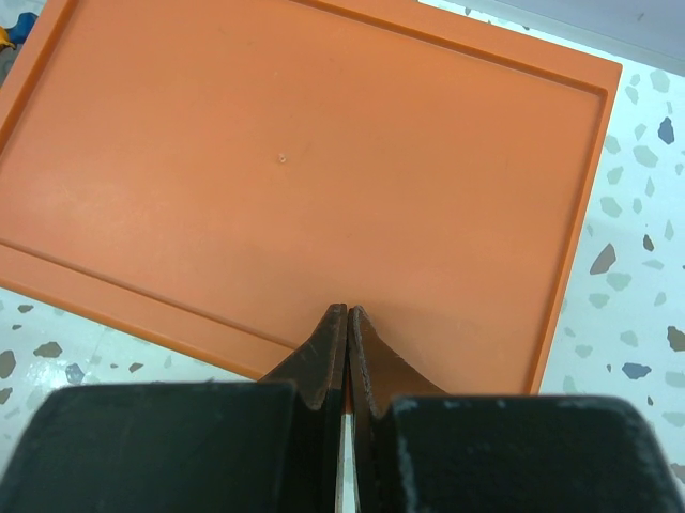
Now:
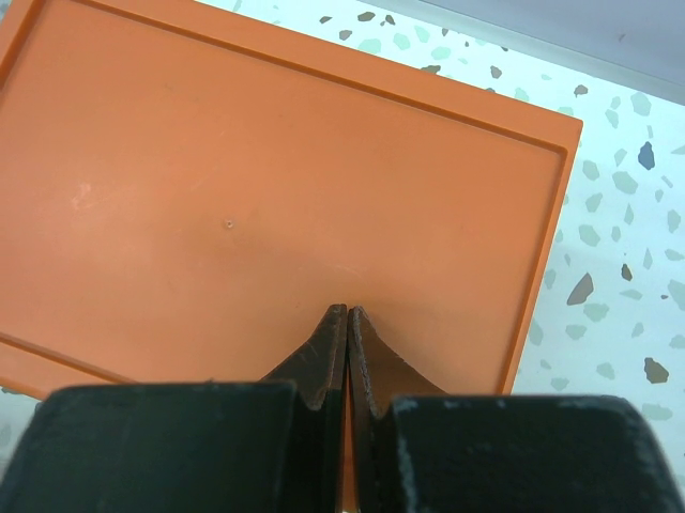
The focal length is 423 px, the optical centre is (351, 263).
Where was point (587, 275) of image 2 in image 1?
[609, 245]
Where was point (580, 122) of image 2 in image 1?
[620, 65]
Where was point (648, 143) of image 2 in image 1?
[667, 119]
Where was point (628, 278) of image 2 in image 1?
[650, 248]
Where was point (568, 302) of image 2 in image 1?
[591, 272]
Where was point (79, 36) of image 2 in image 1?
out of view
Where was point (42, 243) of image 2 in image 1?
[101, 175]
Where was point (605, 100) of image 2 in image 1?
[624, 78]
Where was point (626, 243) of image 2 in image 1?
[647, 214]
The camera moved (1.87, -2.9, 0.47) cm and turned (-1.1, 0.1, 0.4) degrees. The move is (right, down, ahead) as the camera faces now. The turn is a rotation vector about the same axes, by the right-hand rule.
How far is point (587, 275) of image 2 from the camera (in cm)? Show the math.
Match in image 1: (609, 245)
Lens distortion: small
Corrected for the turn = (609, 245) rotated by (1.1, -0.1, -0.4) degrees = (608, 235)
Shift in y = 235 - 275 = -40 px
Pixels from centre = 235 - 263 = -28 px
Depth = (focal length × move down - pixels from centre × move ahead) / shift = (423 × (-2.9) - (-28) × 0.47) / (-40) = (-1226.7 - (-13.16)) / (-40) = -1213.54 / (-40) = 30.3 cm
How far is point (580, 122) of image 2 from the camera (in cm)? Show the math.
Match in image 1: (620, 65)
Lens distortion: small
Corrected for the turn = (620, 65) rotated by (1.1, -0.1, -0.4) degrees = (620, 53)
Shift in y = 53 - 122 = -69 px
Pixels from centre = 53 - 263 = -210 px
Depth = (focal length × move down - pixels from centre × move ahead) / shift = (423 × (-2.9) - (-210) × 0.47) / (-69) = (-1226.7 - (-98.7)) / (-69) = -1128 / (-69) = 16.3 cm
